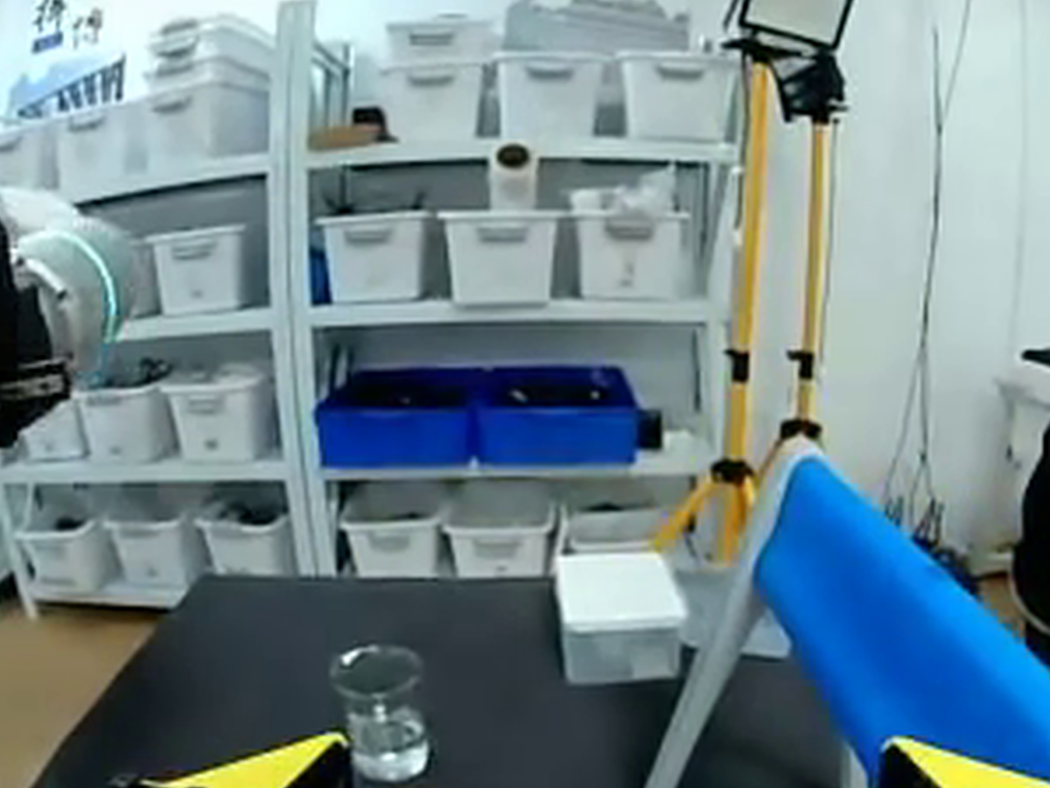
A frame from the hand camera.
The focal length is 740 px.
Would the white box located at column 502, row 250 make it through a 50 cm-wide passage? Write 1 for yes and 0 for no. 1
